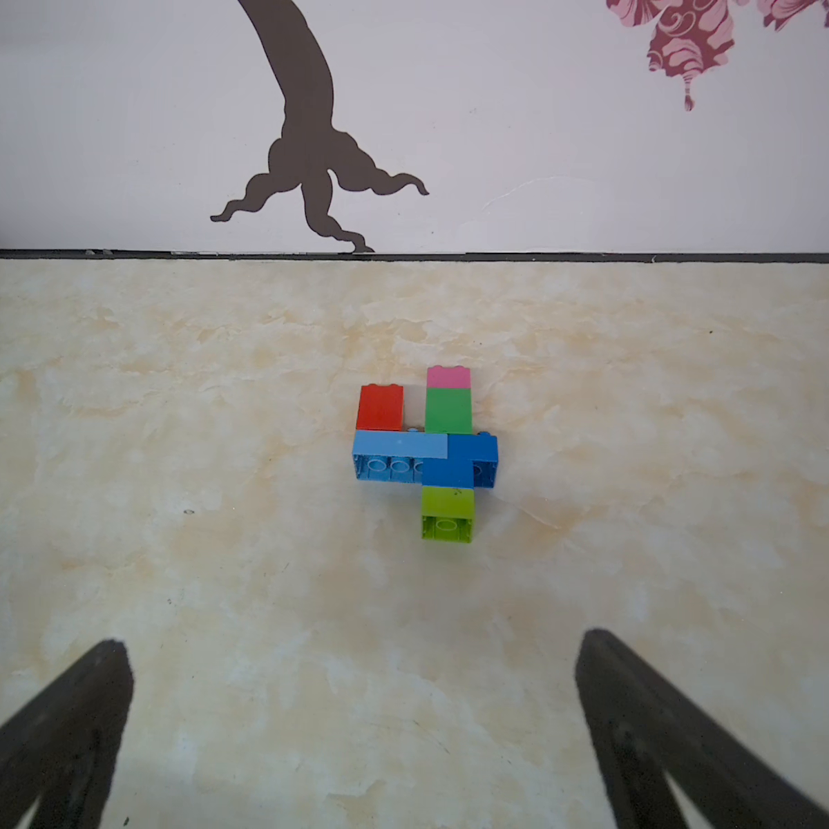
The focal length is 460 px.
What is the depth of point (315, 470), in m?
0.348
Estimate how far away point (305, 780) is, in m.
0.235
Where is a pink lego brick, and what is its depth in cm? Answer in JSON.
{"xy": [442, 378], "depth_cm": 34.7}
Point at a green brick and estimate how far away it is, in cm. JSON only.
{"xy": [447, 505], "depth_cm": 28.3}
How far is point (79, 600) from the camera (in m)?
0.308
